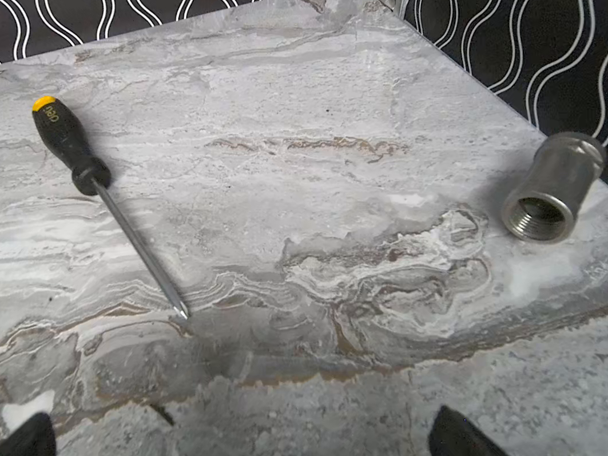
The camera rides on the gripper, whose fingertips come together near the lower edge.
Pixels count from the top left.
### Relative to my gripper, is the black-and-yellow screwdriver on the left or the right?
left

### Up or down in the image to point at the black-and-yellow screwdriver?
up

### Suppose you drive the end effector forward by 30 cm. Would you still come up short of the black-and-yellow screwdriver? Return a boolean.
false

